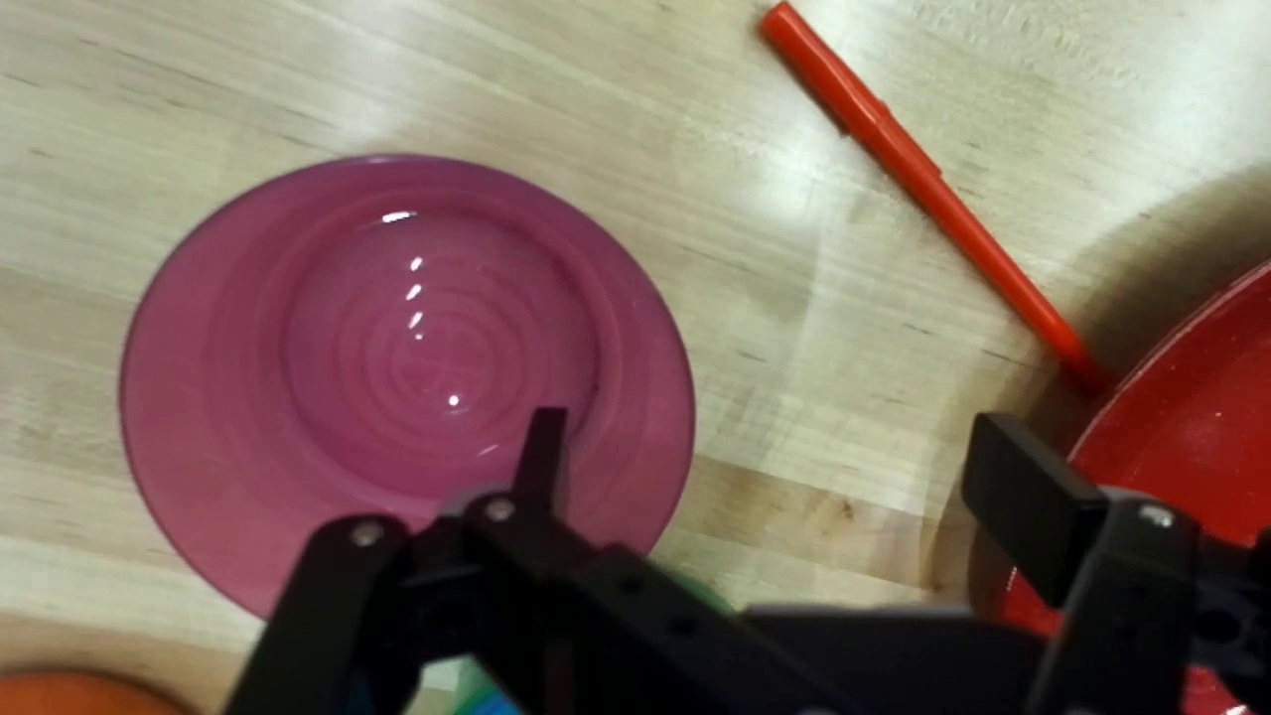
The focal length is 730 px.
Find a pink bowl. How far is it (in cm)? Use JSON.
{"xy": [427, 337], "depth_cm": 19.4}
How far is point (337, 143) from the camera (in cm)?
17.8
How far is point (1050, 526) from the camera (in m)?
0.129
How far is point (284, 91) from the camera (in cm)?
17.3
